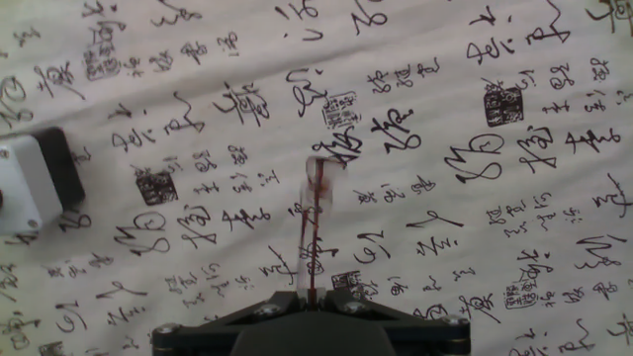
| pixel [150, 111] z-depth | 38 cm. |
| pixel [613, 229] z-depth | 41 cm. |
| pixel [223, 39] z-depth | 36 cm. |
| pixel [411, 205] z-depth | 40 cm. |
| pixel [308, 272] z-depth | 42 cm. |
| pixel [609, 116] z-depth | 38 cm. |
